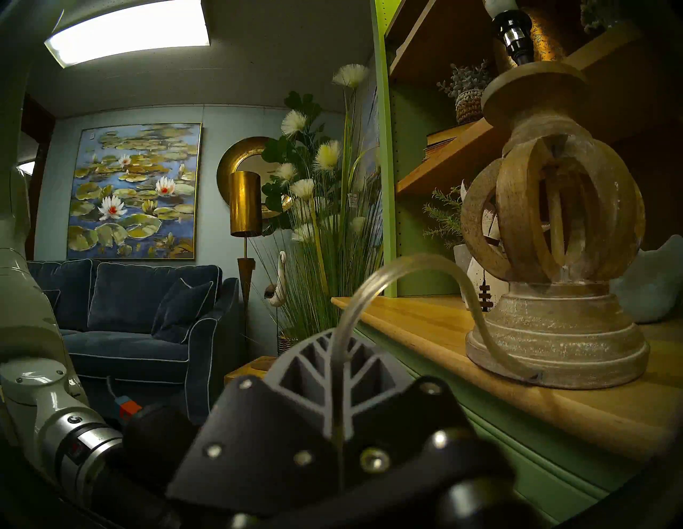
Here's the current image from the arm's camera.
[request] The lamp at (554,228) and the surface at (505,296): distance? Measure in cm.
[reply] Measured point to point, the lamp at (554,228) and the surface at (505,296) are 6 cm apart.
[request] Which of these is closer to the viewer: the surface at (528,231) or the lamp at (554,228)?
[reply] Depth-wise, of the surface at (528,231) and the lamp at (554,228), the nearer is the surface at (528,231).
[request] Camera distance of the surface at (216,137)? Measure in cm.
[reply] The surface at (216,137) sits 217 cm from the camera.
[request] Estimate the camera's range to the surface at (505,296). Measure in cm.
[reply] The range from the camera to the surface at (505,296) is 19 cm.
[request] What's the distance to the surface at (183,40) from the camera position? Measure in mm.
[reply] The range from the camera to the surface at (183,40) is 1400 mm.
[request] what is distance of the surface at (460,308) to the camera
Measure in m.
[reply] Seen from the camera, the surface at (460,308) lies at a depth of 0.46 m.
